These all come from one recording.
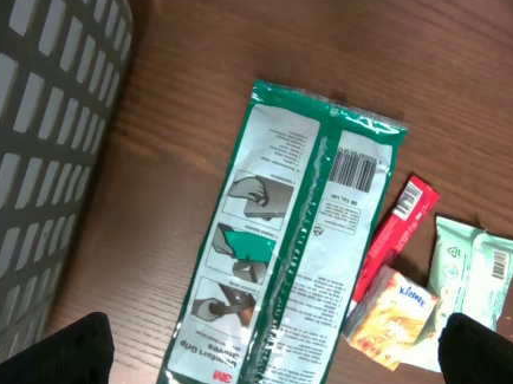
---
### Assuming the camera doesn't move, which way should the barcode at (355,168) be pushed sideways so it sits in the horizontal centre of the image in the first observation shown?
left

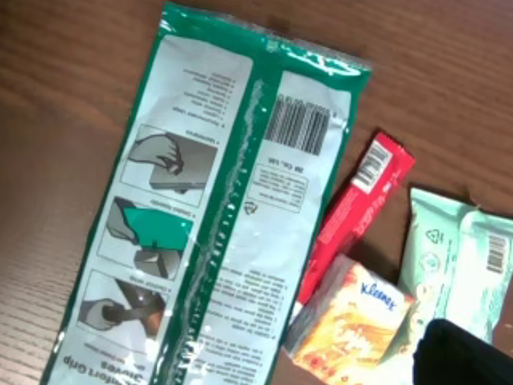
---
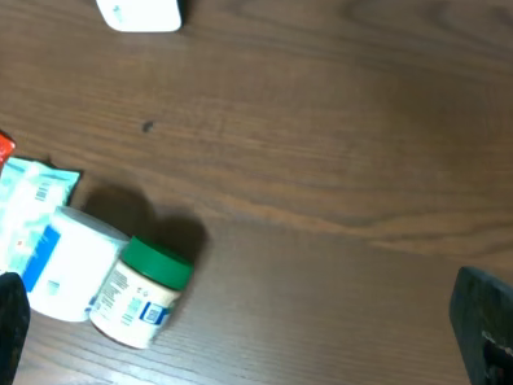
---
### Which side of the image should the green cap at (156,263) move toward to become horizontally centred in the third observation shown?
right

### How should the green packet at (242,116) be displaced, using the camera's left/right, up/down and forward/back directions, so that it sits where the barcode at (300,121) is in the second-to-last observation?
0.036 metres right, 0.003 metres down, 0.002 metres forward

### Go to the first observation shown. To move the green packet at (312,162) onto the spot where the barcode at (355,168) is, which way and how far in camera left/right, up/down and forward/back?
0.036 metres right, 0.005 metres down, 0.002 metres forward

